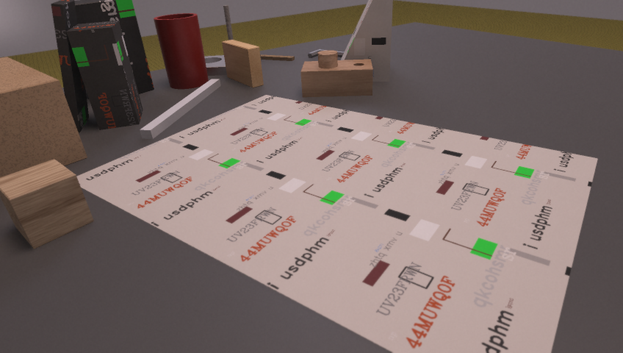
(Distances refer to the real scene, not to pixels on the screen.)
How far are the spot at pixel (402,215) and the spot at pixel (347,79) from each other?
21.3 centimetres.
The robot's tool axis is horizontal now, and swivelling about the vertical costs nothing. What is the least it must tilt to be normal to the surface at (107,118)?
0°.
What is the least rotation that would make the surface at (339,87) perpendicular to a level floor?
0°.
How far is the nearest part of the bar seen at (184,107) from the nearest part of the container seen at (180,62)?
1.2 centimetres.
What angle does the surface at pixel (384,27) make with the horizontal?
90°.
